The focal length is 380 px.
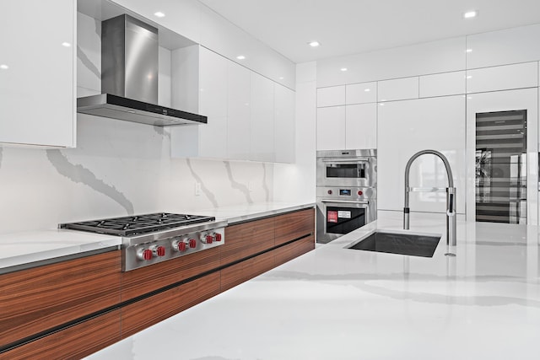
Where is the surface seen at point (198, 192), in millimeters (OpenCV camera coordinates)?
(-638, 113, 3379)

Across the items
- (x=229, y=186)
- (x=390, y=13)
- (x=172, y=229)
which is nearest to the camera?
(x=172, y=229)

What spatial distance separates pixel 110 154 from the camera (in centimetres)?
258

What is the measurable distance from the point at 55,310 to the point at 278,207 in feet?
7.43

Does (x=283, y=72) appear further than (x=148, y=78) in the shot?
Yes

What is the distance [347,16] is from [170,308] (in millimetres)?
2690

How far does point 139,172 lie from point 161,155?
0.85ft

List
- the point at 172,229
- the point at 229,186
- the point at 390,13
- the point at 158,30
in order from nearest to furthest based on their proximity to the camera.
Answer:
the point at 172,229, the point at 158,30, the point at 390,13, the point at 229,186

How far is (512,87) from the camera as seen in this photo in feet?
11.5

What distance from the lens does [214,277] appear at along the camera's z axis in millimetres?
2617

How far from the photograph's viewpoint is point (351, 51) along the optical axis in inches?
162

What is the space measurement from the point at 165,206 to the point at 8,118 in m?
1.48

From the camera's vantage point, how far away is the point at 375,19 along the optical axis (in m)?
3.30

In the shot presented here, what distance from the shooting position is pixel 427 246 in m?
2.03

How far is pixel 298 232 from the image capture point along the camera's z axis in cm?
392

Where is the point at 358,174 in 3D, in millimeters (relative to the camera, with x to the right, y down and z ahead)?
(976, -56, 4180)

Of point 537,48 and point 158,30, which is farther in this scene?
point 537,48

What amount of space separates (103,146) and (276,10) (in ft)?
5.78

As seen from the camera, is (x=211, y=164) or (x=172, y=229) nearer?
(x=172, y=229)

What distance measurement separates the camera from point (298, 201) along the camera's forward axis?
14.7 ft

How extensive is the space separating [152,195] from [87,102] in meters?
0.98

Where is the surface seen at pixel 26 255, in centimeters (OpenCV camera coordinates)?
(-96, 30, 149)

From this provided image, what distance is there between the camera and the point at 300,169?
14.8 feet
